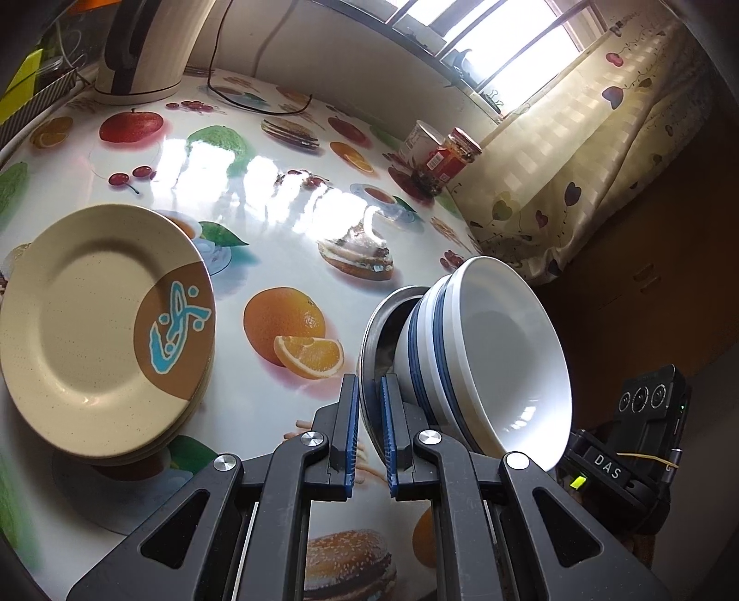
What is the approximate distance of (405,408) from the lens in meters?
0.095

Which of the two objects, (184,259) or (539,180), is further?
(539,180)

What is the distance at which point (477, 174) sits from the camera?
59.4 cm

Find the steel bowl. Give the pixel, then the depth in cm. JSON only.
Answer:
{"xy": [377, 333], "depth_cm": 12.8}

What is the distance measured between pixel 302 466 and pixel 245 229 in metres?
0.207

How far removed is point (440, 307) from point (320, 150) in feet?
1.159

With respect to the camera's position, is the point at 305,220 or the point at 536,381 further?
the point at 305,220

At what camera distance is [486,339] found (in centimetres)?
15.1

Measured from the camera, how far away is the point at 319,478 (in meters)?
0.066

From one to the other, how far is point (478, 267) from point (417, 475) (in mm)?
106

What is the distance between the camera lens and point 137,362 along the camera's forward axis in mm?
110

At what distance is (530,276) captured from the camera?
0.651 m

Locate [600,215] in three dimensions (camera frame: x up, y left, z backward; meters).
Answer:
(0.333, -0.815, -0.704)

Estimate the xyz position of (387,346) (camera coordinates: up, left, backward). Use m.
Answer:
(-0.017, -0.009, -0.131)

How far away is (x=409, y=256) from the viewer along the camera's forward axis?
0.343 m

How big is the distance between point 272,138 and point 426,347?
13.51 inches

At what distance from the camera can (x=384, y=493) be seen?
0.177 metres

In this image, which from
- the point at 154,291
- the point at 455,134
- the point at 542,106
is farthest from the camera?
the point at 542,106
